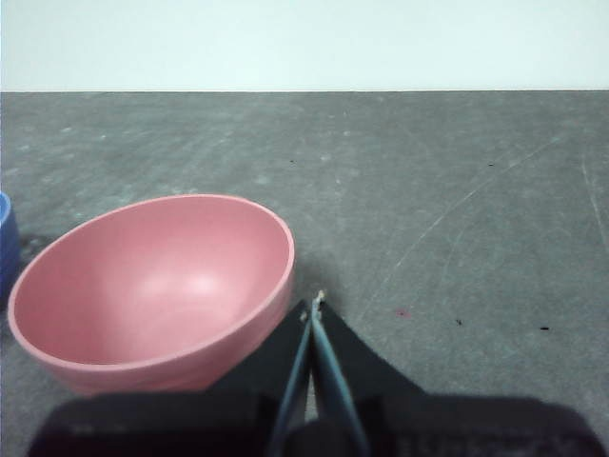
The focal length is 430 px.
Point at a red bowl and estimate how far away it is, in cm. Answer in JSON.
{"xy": [153, 297], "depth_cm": 30.1}
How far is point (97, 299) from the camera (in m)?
0.276
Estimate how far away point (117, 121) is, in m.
0.667
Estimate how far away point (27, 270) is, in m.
0.239
